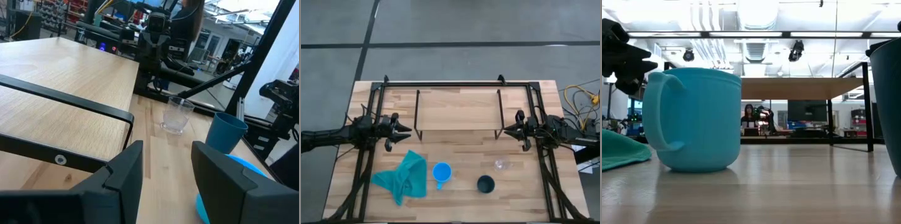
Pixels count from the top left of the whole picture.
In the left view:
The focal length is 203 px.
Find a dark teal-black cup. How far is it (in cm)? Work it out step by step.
Position in the image: (227, 132)
Opposite edges: (211, 125), (239, 140)
Span in pixels = sqrt((239 - 211)^2 + (140 - 125)^2) = 32 px
Physical span ≈ 7.5 cm
Distance from the camera = focal length * physical span / span in pixels = 203 * 7.5 / 32 = 47.6 cm
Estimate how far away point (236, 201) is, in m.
0.06
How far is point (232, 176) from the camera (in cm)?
6.6
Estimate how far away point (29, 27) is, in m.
3.17
